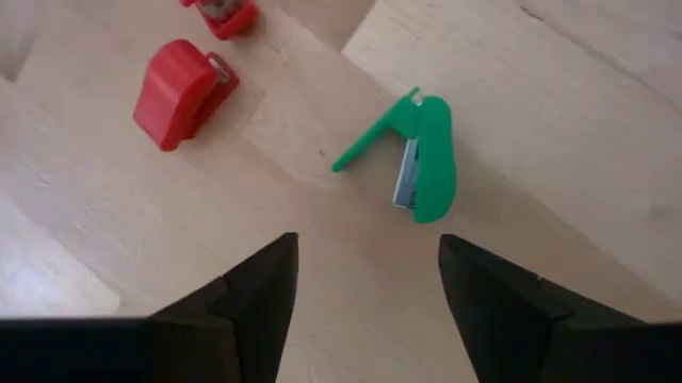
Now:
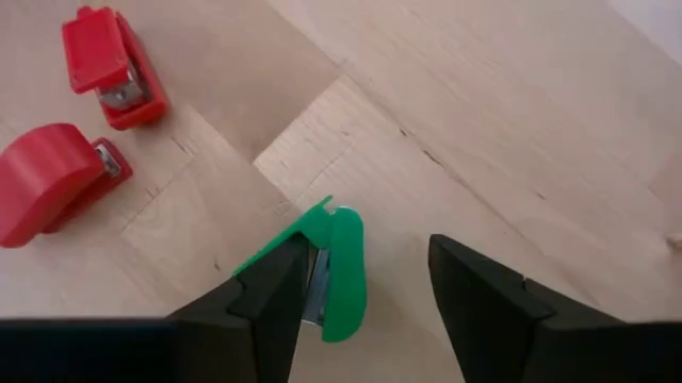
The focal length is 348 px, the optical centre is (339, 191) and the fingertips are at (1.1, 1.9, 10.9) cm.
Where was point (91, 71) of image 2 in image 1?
out of view
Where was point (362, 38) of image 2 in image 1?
out of view
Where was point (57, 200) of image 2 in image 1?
[188, 109]
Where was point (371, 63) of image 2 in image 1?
out of view
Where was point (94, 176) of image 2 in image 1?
[211, 85]
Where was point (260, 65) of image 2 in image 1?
out of view
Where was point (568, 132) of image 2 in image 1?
out of view
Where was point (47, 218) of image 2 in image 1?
[185, 125]
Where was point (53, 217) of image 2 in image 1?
[189, 125]
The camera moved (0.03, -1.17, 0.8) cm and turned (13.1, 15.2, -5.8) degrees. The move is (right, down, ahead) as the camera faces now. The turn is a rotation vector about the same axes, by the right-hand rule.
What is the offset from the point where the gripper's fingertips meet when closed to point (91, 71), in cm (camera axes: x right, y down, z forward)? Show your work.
In image 1: out of view, so can't triangulate
Depth by eye ≈ 9.2 cm
Right of the camera = (x - centre x) * depth / focal length = (91 - 339) * 9.2 / 348 = -6.6 cm
Down from the camera = (y - centre y) * depth / focal length = (71 - 191) * 9.2 / 348 = -3.2 cm
Offset = (right, down, depth) - fingertips = (-6.6, -3.2, 9.2) - (1.1, 1.9, 10.9) = (-7.7, -5.1, -1.7) cm
Between the fingers? no
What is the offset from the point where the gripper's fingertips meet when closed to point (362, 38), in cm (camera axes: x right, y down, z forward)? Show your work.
In image 1: out of view, so can't triangulate
Depth by eye ≈ 12.1 cm
Right of the camera = (x - centre x) * depth / focal length = (362 - 339) * 12.1 / 348 = 0.8 cm
Down from the camera = (y - centre y) * depth / focal length = (38 - 191) * 12.1 / 348 = -5.3 cm
Offset = (right, down, depth) - fingertips = (0.8, -5.3, 12.1) - (1.1, 1.9, 10.9) = (-0.3, -7.2, 1.2) cm
Between the fingers? no
